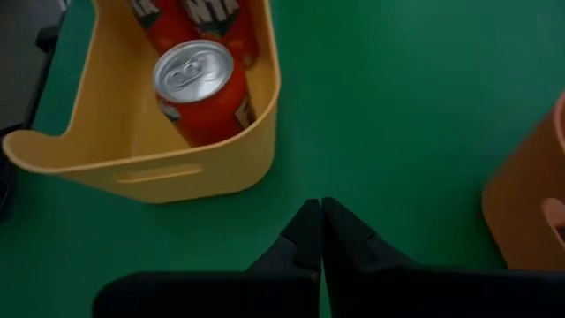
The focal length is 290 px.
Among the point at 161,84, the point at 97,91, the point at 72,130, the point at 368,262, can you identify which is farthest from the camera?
the point at 97,91

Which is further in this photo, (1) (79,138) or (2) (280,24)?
(2) (280,24)

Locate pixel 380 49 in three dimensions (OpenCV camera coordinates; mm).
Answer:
(118, -134, 350)

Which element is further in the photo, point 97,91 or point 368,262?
point 97,91

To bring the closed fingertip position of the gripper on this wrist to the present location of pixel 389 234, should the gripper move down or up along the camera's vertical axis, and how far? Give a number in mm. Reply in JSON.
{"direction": "down", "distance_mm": 48}

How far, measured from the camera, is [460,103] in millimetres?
307

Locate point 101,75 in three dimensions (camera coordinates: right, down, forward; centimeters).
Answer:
(-19.0, -8.7, 29.5)

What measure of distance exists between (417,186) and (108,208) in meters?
0.305

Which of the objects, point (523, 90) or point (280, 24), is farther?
point (280, 24)

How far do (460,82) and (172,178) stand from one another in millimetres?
317

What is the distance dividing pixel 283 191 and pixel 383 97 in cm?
15.4

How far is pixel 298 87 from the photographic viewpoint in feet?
1.098

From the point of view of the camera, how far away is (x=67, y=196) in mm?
297

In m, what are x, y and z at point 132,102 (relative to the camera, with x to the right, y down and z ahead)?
(-0.180, -0.068, 0.339)

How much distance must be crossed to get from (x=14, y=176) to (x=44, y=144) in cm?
15.1

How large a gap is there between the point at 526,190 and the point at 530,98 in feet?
0.562

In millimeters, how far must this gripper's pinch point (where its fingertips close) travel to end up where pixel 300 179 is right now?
176

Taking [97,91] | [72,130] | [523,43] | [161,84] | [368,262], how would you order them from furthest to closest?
[523,43]
[97,91]
[72,130]
[161,84]
[368,262]

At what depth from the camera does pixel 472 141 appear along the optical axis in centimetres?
28.7

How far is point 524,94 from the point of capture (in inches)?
12.07

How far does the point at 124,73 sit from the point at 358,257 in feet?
1.193

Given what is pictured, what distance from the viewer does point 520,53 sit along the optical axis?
331mm

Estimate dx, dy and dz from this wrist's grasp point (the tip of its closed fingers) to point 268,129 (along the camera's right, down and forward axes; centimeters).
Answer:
(-2.2, -4.0, 10.1)

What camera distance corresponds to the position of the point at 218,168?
21.5cm

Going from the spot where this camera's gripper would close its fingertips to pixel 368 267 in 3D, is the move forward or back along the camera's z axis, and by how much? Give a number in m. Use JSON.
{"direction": "back", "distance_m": 0.051}

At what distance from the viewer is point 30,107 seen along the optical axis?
356 mm

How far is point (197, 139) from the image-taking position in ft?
0.767
